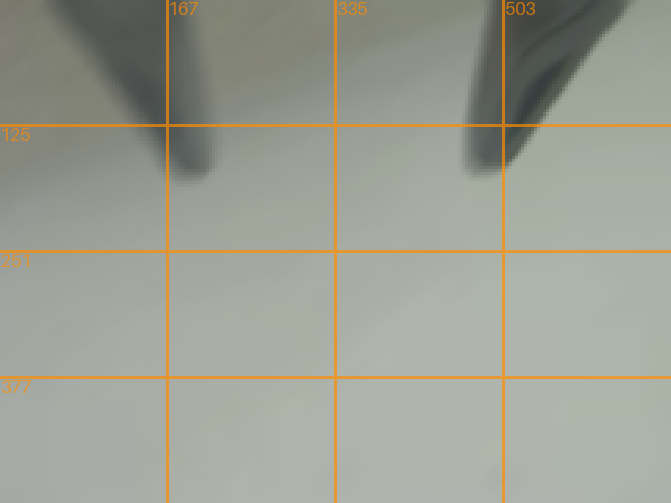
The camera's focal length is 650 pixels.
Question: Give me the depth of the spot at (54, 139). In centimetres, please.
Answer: 41.8 cm

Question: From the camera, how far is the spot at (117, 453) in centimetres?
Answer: 51.6 cm

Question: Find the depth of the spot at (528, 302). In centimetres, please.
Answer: 49.6 cm

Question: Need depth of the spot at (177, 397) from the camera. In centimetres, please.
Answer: 52.3 cm

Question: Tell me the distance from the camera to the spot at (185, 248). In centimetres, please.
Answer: 57.1 cm

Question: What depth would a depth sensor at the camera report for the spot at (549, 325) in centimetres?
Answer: 48.8 cm

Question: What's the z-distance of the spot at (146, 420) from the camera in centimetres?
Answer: 52.1 cm

